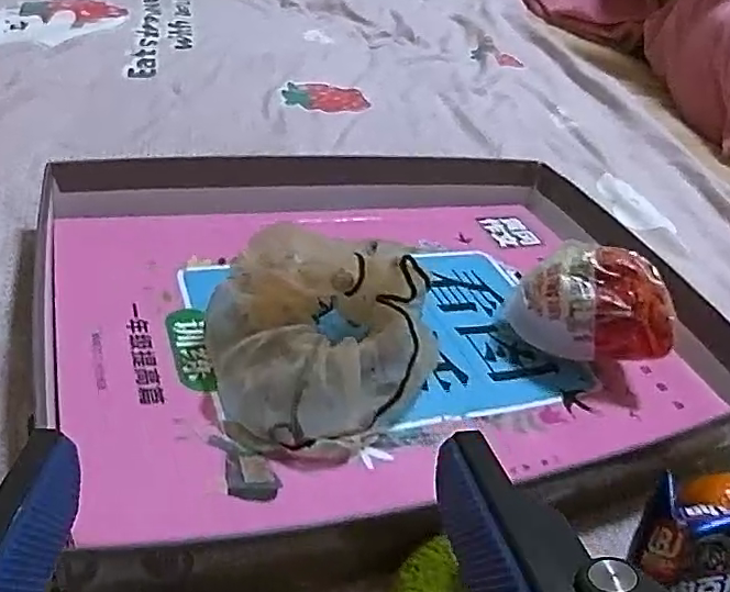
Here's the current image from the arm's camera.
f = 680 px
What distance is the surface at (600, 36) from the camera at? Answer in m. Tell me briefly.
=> The distance from the camera to the surface at (600, 36) is 0.950 m.
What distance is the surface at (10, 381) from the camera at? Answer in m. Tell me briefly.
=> The distance from the camera to the surface at (10, 381) is 0.228 m.
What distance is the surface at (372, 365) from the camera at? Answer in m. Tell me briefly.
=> The distance from the camera to the surface at (372, 365) is 0.243 m.
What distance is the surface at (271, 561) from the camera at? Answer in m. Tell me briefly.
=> The distance from the camera to the surface at (271, 561) is 0.173 m.
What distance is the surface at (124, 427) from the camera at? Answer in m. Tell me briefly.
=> The distance from the camera to the surface at (124, 427) is 0.220 m.
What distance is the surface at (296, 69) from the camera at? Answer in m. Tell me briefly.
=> The distance from the camera to the surface at (296, 69) is 0.552 m.
